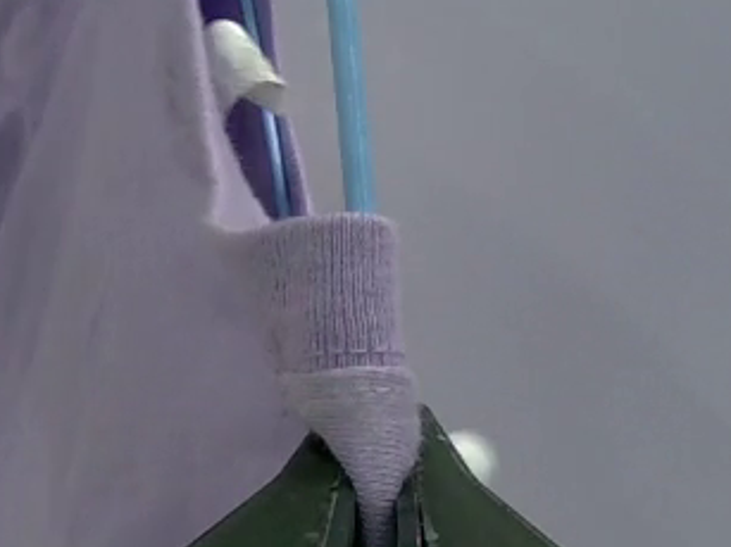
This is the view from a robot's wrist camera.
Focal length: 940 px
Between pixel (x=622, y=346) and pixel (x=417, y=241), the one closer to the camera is pixel (x=622, y=346).
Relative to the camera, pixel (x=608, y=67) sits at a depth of 59 cm.
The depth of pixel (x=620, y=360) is 61 cm.
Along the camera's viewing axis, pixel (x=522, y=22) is 63 cm out.
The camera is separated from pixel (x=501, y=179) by 65 cm.
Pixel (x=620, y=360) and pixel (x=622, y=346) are 1 cm apart.
